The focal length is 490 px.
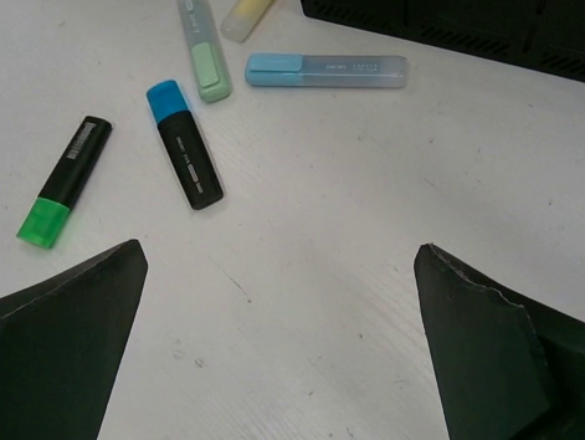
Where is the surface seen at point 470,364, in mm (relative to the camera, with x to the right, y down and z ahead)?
(39, 31, 106)

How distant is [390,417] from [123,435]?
16.0 centimetres

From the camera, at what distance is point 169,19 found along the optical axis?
1.339ft

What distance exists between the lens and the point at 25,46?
0.433 meters

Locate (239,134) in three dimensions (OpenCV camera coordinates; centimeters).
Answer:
(-3.9, -6.2, 35.4)

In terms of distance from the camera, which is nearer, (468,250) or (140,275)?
(140,275)

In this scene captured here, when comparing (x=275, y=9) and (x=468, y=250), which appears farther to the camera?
(x=275, y=9)

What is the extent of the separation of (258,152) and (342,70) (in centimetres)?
8.2

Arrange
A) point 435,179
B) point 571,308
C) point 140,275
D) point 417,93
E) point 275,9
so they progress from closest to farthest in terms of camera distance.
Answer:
point 140,275, point 571,308, point 435,179, point 417,93, point 275,9

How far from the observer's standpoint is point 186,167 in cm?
33.7

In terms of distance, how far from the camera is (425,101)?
1.089 feet

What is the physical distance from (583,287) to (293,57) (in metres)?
0.238

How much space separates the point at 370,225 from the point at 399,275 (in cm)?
3.6

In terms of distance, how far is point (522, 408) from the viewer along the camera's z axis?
0.270 ft

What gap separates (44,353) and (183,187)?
0.830 ft

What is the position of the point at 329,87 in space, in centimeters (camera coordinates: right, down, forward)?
(2.7, -9.7, 35.1)

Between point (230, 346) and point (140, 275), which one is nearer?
point (140, 275)

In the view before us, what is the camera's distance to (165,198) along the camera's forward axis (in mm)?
349

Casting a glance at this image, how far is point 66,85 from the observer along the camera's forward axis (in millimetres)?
407

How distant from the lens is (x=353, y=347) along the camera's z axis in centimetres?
28.8

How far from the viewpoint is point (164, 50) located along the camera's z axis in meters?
0.397

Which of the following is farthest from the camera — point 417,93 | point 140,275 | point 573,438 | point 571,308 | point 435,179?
point 417,93

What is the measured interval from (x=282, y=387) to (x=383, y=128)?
0.180 meters
